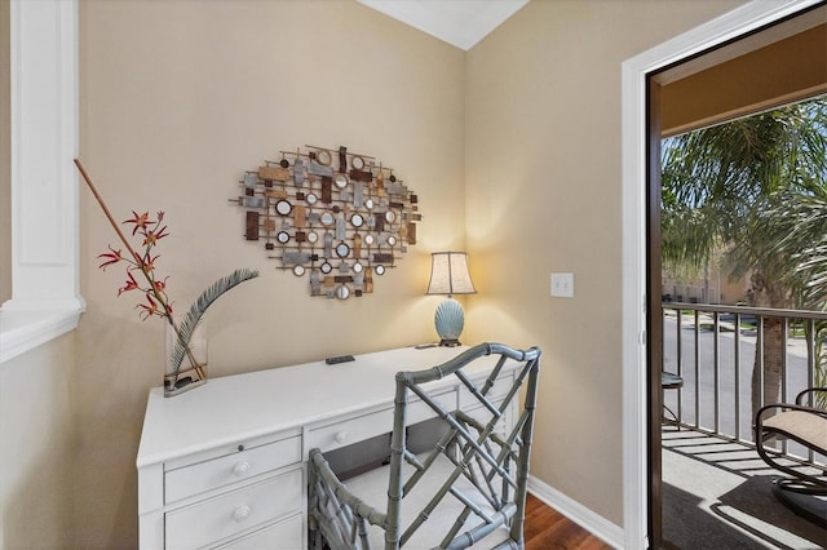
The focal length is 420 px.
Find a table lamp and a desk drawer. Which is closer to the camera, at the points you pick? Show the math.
Table lamp: pixel (450, 285), depth ≈ 202.9 cm
Desk drawer: pixel (372, 424), depth ≈ 134.9 cm
Compare the depths: 134.9 < 202.9
Answer: desk drawer
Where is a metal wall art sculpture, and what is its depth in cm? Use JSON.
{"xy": [330, 217], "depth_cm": 184.4}
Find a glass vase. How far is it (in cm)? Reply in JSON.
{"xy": [188, 363], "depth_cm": 144.9}
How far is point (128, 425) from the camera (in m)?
1.465
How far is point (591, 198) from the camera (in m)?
1.720
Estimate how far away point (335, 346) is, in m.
1.877
